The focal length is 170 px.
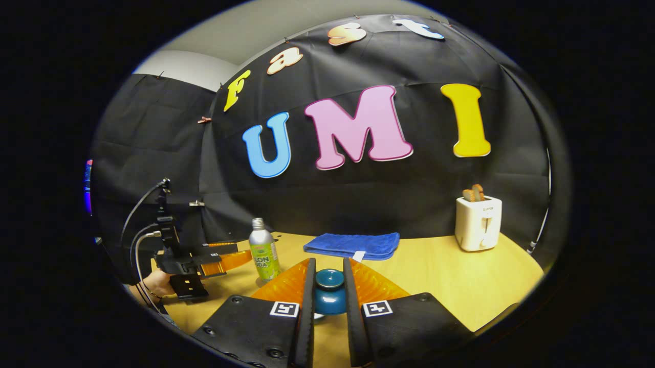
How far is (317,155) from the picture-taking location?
685 mm

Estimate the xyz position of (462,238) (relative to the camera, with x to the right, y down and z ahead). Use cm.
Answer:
(40.6, 17.1, 34.8)

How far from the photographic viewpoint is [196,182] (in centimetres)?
101.4

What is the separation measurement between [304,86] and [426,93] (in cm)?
55.1

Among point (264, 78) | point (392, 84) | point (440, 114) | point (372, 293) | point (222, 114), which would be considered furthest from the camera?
point (222, 114)

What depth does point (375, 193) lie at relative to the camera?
60.8 cm

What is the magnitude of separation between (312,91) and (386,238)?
79.6cm

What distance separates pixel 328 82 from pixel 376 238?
0.789m

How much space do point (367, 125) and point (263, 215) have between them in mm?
786

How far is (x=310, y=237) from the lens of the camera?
78.4 centimetres

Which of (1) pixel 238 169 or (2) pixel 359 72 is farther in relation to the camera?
(1) pixel 238 169

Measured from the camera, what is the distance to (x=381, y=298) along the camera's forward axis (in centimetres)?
7.2

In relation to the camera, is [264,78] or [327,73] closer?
[327,73]

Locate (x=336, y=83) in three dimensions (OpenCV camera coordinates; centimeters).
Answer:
(3.7, -51.9, 57.4)

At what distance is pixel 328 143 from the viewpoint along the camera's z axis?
0.651m

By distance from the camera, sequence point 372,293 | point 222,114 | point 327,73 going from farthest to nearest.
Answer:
1. point 222,114
2. point 327,73
3. point 372,293

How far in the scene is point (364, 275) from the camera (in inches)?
4.10

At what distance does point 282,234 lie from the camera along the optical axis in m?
0.892

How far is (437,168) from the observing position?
474 mm

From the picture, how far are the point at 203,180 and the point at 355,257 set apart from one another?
123.2 centimetres

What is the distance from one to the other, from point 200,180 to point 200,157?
28.7 cm

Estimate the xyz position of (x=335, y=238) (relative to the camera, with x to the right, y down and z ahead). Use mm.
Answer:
(31, 248, 689)
